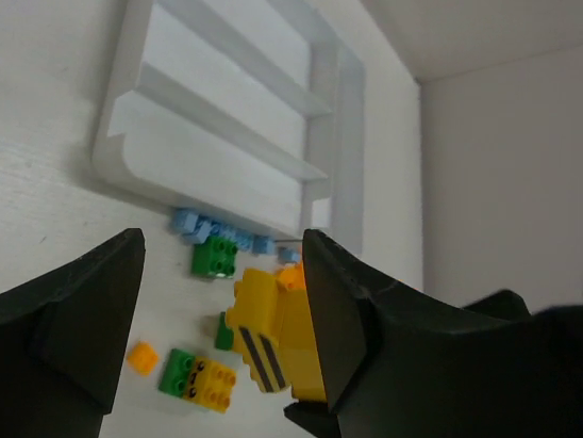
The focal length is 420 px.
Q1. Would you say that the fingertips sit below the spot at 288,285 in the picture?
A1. No

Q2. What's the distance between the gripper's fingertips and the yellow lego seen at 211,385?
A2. 0.201 metres

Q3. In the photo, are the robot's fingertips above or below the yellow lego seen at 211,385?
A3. Above

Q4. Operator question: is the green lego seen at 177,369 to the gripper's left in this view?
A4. Yes

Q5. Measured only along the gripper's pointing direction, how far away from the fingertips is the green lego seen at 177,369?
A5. 0.010 metres

